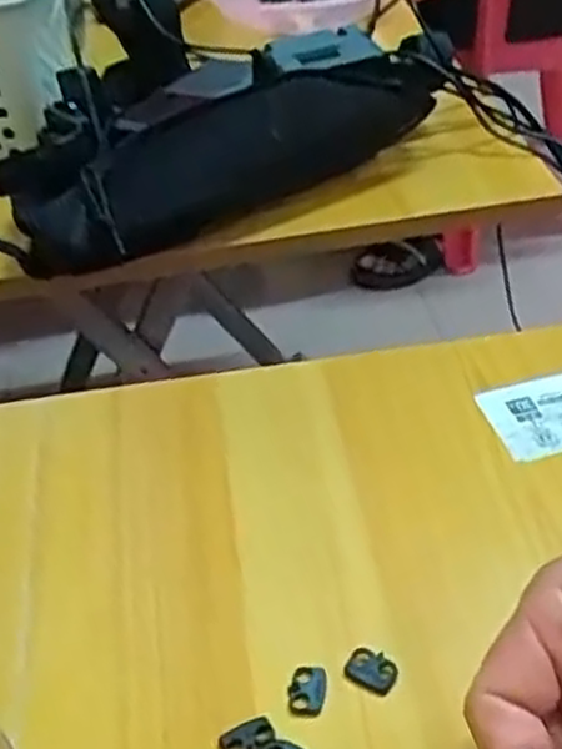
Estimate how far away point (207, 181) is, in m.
0.57
